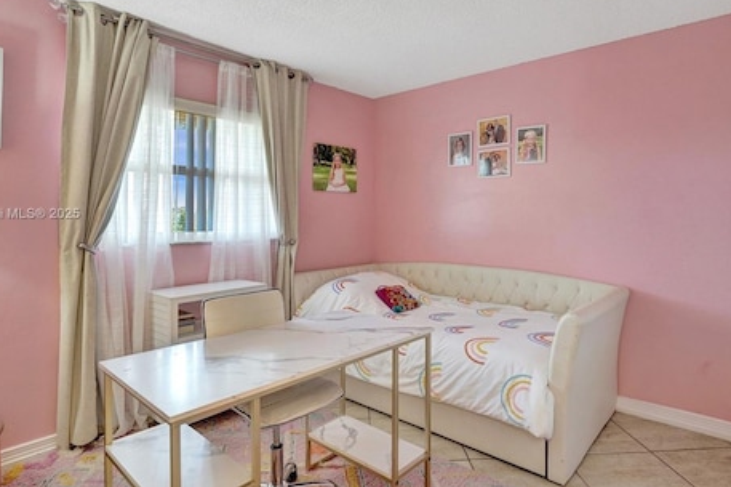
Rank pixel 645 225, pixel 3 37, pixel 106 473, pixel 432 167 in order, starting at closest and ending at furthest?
pixel 106 473 < pixel 3 37 < pixel 645 225 < pixel 432 167

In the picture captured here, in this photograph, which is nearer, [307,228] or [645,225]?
[645,225]

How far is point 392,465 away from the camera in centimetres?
186

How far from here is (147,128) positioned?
272cm

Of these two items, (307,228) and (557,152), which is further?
(307,228)

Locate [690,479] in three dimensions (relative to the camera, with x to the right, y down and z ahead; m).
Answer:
(1.63, 1.18, 2.13)

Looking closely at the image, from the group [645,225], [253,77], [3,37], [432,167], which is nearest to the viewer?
[3,37]

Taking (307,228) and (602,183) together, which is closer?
(602,183)

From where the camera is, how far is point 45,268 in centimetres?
248

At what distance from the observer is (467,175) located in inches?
143

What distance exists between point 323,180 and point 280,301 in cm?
185

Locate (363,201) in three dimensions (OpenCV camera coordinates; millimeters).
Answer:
(-7, -446, 4306)

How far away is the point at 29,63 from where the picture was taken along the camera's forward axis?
2.35 m

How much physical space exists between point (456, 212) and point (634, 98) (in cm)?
160

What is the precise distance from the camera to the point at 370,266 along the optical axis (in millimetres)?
4189

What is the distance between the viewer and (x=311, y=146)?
12.5ft

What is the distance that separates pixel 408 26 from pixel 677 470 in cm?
293

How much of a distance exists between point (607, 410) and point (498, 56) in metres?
2.58

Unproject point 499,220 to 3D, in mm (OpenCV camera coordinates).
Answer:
(1129, -203, 3470)

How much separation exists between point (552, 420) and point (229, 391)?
1.56m

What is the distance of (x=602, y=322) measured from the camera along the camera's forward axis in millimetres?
2294

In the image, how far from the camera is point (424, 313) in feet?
10.5

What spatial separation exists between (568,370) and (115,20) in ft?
10.4
